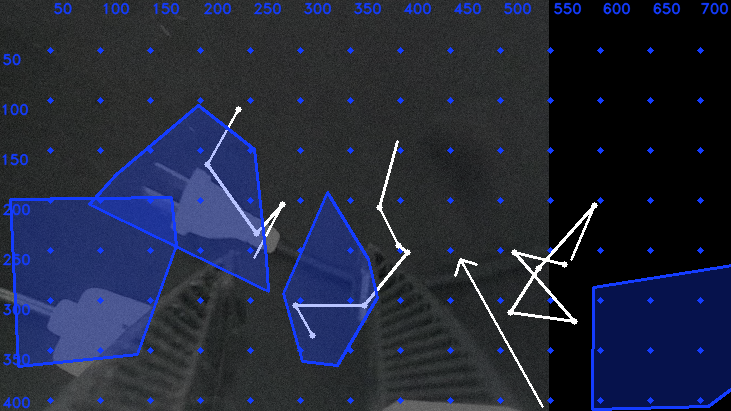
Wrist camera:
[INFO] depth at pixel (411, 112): 22.0cm
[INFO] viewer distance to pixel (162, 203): 19.7cm
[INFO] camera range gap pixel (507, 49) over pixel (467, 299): 3.1cm
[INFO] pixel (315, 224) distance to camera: 20.2cm
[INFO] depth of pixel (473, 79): 22.8cm
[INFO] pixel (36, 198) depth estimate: 19.1cm
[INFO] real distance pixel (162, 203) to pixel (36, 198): 4.6cm
